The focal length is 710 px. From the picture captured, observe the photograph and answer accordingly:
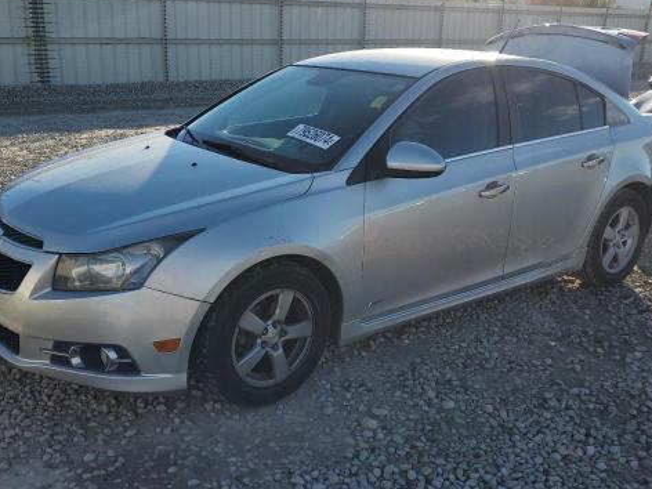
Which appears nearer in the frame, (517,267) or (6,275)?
(6,275)

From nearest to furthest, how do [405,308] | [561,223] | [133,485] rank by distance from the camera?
[133,485] < [405,308] < [561,223]

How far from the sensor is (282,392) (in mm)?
3525

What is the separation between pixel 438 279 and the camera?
400 centimetres

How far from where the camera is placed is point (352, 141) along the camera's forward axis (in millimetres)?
3681

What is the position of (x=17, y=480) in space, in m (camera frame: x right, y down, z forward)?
(-1.27, 0.97, 2.91)

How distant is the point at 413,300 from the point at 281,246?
1039mm

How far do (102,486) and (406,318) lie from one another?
1.80 metres

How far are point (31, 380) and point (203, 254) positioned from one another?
1276 mm

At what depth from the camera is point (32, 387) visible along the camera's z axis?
3528mm

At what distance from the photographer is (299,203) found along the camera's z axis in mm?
3340

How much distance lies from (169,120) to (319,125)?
9610mm

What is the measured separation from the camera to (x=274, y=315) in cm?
338

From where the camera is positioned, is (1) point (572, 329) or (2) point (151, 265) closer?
(2) point (151, 265)

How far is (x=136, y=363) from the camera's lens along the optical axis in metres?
3.11

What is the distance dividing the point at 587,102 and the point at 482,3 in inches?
890

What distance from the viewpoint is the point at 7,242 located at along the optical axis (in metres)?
3.27

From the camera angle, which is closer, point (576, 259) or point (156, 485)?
point (156, 485)

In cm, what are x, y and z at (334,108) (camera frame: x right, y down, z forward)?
(5, -77, 402)

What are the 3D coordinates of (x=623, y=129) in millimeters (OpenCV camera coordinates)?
(2099, -815, 5046)

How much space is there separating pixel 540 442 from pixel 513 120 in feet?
6.33

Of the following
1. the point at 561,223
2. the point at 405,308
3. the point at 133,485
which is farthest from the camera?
the point at 561,223

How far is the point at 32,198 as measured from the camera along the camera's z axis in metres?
3.49
